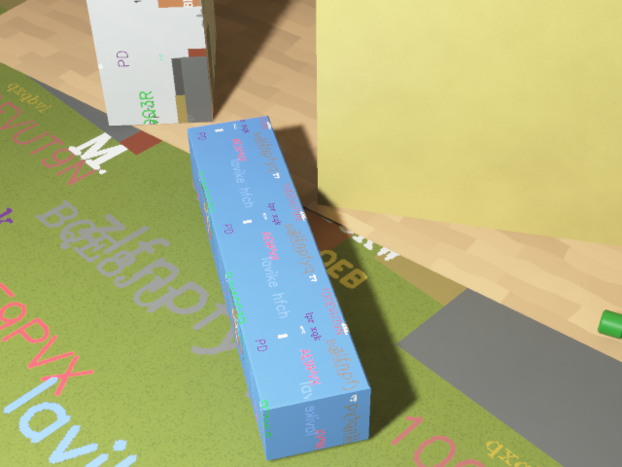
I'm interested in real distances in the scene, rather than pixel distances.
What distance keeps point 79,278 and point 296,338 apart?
0.445ft

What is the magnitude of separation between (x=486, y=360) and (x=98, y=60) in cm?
26.8

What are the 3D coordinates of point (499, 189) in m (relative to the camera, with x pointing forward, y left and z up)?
(0.498, -0.093, 0.022)

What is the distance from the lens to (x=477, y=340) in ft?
1.517

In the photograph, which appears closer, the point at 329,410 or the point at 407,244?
the point at 329,410

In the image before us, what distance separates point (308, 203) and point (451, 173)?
0.080 m

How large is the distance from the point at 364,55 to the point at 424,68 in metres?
0.028

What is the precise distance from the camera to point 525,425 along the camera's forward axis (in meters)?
0.427

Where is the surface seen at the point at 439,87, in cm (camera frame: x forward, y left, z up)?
(46.6, -6.0, 6.8)

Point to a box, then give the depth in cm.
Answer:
[277,293], 43.5 cm

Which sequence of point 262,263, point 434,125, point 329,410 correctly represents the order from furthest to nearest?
point 434,125, point 262,263, point 329,410

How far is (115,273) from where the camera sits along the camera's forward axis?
0.497 metres

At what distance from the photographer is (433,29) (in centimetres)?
44.6

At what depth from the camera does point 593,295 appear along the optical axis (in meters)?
0.480

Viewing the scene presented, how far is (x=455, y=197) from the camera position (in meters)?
0.507

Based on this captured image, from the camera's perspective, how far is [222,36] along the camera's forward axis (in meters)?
0.656

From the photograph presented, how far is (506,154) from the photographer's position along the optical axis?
0.483m

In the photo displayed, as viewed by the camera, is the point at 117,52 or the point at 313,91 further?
the point at 313,91
